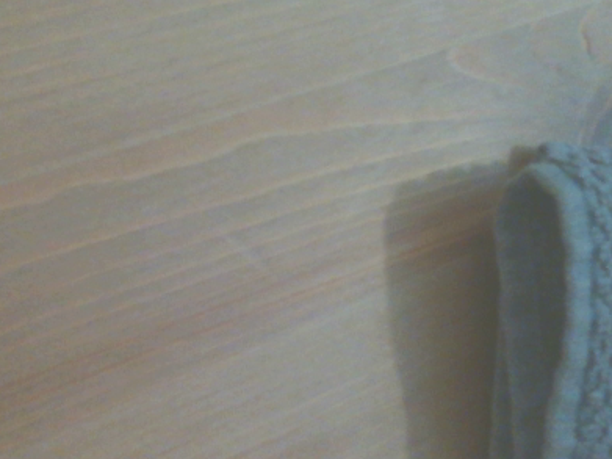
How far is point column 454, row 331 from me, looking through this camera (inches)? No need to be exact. I'd say 9 in.
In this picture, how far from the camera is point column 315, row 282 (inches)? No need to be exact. I'd estimate 8 in.
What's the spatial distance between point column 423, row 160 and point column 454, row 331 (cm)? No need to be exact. Roughly 4 cm in a straight line.
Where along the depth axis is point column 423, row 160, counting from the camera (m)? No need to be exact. It's roughly 0.22 m from the lens.
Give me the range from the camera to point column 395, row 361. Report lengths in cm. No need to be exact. 22 cm, roughly.
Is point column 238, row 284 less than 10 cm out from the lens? no
